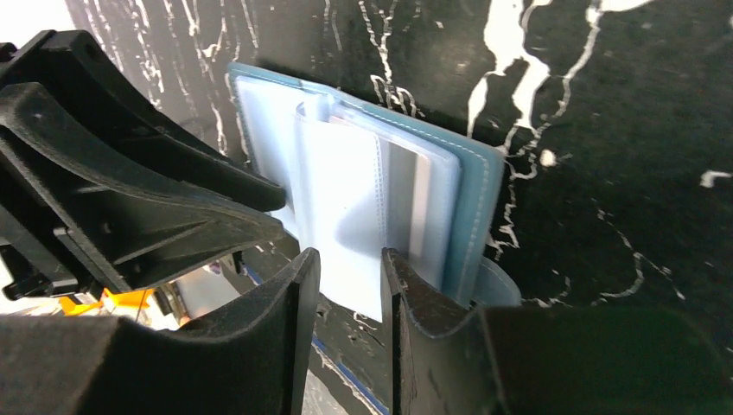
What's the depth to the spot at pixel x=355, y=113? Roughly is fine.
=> roughly 0.14 m
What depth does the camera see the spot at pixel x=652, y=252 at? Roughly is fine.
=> roughly 0.10 m
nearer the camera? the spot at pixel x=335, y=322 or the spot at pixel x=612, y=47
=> the spot at pixel x=612, y=47
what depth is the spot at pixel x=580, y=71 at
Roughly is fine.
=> roughly 0.09 m
